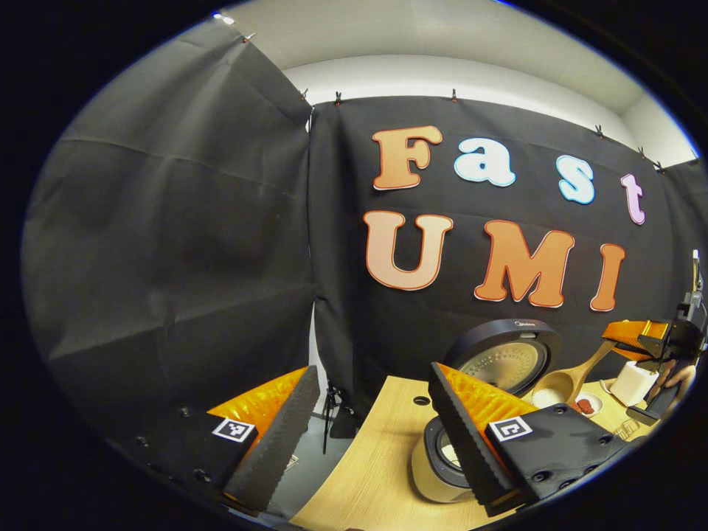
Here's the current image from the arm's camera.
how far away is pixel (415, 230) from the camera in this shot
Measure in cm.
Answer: 80.9 cm
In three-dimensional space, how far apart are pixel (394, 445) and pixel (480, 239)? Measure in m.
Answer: 0.760 m
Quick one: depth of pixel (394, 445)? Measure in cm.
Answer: 41.3 cm
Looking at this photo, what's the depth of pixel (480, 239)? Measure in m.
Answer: 0.717 m
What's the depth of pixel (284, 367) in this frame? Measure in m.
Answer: 0.782 m
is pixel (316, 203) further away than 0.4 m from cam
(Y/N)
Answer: Y
